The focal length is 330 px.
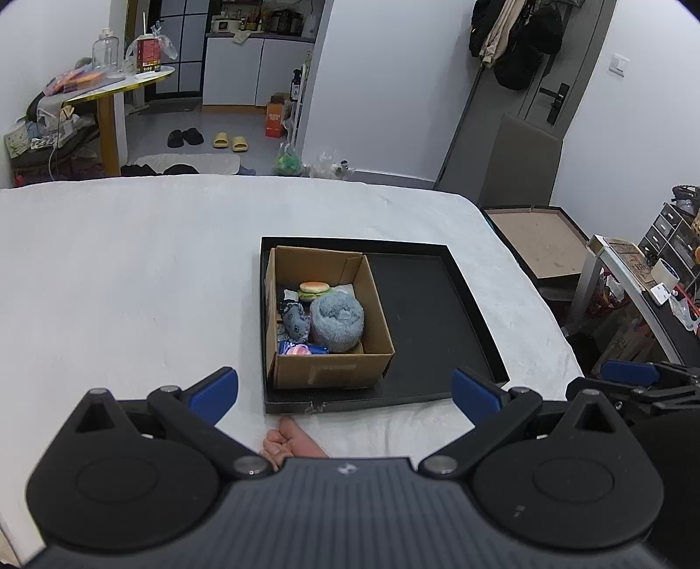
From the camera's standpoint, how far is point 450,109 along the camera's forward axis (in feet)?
5.264

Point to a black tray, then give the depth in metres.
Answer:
(429,307), 0.600 metres

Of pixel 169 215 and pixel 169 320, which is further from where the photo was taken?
pixel 169 215

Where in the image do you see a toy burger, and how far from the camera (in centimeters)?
(314, 289), 49.6 centimeters

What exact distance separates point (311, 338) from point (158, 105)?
10.287 ft

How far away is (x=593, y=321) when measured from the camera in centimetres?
86.8

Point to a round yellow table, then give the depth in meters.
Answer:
[118,83], 0.686 meters

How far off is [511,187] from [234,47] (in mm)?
2343

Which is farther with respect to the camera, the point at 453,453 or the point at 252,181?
the point at 252,181

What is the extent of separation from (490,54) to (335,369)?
1515mm

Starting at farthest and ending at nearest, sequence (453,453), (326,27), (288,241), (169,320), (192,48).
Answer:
(192,48) → (326,27) → (288,241) → (169,320) → (453,453)

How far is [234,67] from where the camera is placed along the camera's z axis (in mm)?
2087

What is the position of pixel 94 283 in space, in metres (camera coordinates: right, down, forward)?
(-0.461, -0.011, 0.469)

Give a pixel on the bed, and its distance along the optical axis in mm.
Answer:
(131,285), 491 mm

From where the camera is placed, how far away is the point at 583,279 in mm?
675

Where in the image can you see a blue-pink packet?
(302, 349)

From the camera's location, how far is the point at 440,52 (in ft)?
4.383

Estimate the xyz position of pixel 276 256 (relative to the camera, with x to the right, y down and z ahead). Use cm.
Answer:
(-10.6, -5.1, 48.7)

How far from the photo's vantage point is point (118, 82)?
688mm

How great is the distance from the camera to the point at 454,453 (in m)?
0.061

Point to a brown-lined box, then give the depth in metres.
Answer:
(543, 241), 0.906 metres

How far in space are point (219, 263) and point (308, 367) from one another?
303 mm

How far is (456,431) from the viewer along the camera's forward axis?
0.438m
